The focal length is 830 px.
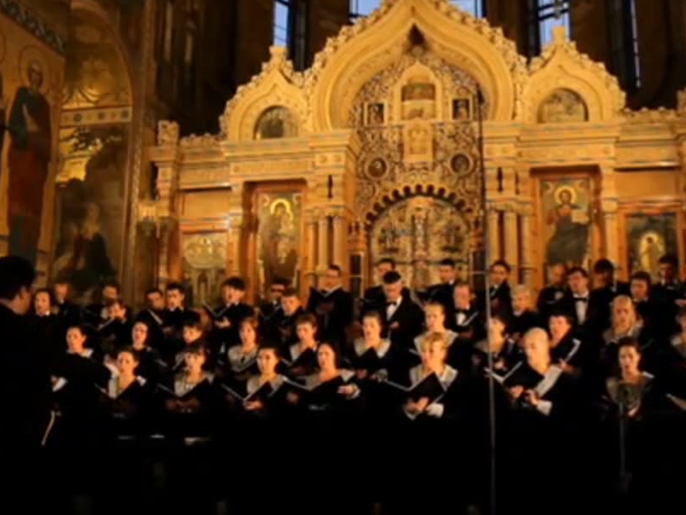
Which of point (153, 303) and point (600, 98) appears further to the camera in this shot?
point (600, 98)

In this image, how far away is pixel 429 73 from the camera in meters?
12.0

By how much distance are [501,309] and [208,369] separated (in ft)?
8.47

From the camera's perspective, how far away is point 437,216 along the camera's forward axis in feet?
38.8

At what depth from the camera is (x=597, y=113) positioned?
11161 millimetres

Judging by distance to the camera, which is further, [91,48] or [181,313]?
[91,48]

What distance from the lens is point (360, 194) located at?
1197 centimetres

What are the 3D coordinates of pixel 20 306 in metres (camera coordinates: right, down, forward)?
(-1.25, 0.19, 3.36)

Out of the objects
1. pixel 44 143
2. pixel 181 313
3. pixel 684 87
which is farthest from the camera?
pixel 684 87

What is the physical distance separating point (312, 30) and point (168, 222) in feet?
24.6

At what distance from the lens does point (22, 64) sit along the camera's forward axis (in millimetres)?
10012

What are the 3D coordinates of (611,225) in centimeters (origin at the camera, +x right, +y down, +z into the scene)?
(359, -43, 1087)

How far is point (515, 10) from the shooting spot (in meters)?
17.8

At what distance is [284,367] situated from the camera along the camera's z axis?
20.7 ft

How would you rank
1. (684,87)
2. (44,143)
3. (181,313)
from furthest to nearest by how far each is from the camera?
(684,87), (44,143), (181,313)

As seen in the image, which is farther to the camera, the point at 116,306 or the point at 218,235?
the point at 218,235

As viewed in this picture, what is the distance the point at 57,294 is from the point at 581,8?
12045 mm

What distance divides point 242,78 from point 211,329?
8.93 meters

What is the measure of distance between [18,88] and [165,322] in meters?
3.63

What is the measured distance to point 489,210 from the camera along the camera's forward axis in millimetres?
11040

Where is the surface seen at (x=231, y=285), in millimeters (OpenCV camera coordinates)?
(-1078, 270, 8199)

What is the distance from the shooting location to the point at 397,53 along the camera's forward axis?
12060mm

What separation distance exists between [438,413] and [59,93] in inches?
293
